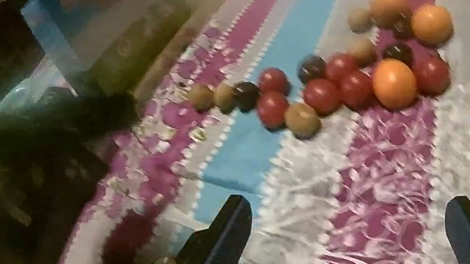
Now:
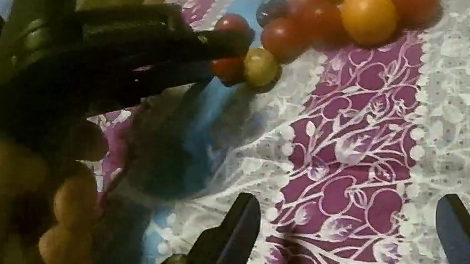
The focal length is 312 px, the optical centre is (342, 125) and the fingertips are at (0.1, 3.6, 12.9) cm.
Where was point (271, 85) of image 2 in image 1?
[313, 135]
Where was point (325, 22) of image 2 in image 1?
[359, 87]
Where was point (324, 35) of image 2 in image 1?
[357, 97]
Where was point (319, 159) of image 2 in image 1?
[360, 198]
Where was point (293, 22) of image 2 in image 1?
[331, 84]
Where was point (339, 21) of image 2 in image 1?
[369, 86]
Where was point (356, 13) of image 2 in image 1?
[385, 83]
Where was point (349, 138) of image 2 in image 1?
[384, 183]
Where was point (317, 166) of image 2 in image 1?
[358, 203]
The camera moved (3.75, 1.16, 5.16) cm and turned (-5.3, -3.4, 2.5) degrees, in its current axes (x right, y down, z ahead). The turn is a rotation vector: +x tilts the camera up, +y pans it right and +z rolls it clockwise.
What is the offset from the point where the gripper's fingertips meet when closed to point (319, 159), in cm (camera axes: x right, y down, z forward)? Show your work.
Same point in image 1: (360, 198)
Lens distortion: small
With the camera's turn undone = (360, 198) rotated by (5.3, 3.4, -2.5) degrees = (381, 167)
Disparity in x = 381 - 319 = 62 px
Pixels from centre = 381 - 342 = 39 px
Depth = (focal length * move right - pixels from centre * move ahead) / disparity = (312 * 3.75 - 39 * 5.16) / 62 = (1170 - 201.24) / 62 = 968.76 / 62 = 15.6 cm
Right of the camera = (x - centre x) * depth / focal length = (319 - 342) * 15.6 / 312 = -1.2 cm
Down from the camera = (y - centre y) * depth / focal length = (159 - 125) * 15.6 / 312 = 1.7 cm
Offset = (right, down, depth) - fingertips = (-1.2, 1.7, 15.6) - (0.1, 3.6, 12.9) = (-1.3, -1.9, 2.7) cm
Between the fingers? no
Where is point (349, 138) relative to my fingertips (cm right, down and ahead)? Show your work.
Same point in image 1: (384, 183)
Lens distortion: small
With the camera's turn undone = (384, 183) rotated by (5.3, 3.4, -2.5) degrees = (404, 152)
Disparity in x = 404 - 349 = 55 px
Pixels from centre = 404 - 342 = 62 px
Depth = (focal length * move right - pixels from centre * move ahead) / disparity = (312 * 3.75 - 62 * 5.16) / 55 = (1170 - 319.92) / 55 = 850.08 / 55 = 15.5 cm
Right of the camera = (x - centre x) * depth / focal length = (349 - 342) * 15.5 / 312 = 0.3 cm
Down from the camera = (y - centre y) * depth / focal length = (138 - 125) * 15.5 / 312 = 0.6 cm
Offset = (right, down, depth) - fingertips = (0.3, 0.6, 15.5) - (0.1, 3.6, 12.9) = (0.2, -3.0, 2.6) cm
Between the fingers? no
